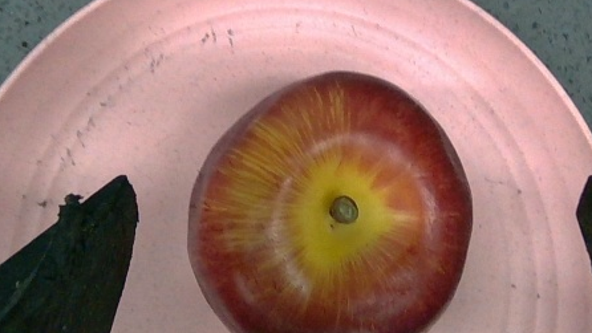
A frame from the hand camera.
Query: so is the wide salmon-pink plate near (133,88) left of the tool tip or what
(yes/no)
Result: Yes
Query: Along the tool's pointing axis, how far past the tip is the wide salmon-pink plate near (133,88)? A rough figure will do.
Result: 9 cm
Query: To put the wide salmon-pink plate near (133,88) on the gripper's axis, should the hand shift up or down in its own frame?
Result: Down
